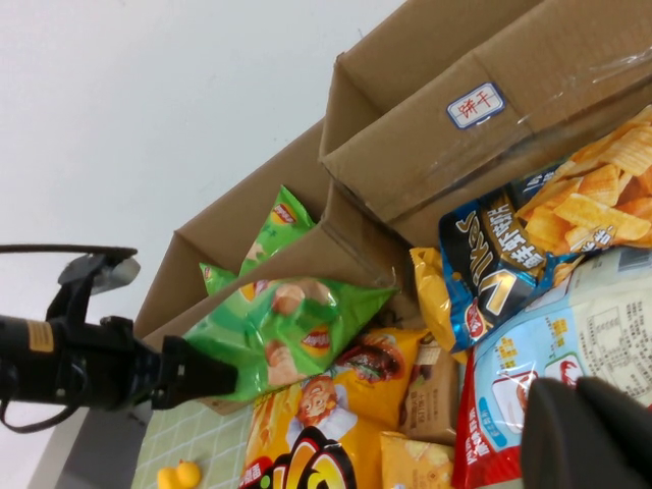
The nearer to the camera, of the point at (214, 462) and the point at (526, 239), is the point at (526, 239).
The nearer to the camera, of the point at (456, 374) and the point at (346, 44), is the point at (456, 374).
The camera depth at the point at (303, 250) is 55.3cm.
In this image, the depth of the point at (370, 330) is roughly 58.1cm.
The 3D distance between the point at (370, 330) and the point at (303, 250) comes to 10.2cm.
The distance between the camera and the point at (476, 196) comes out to 53.3cm.
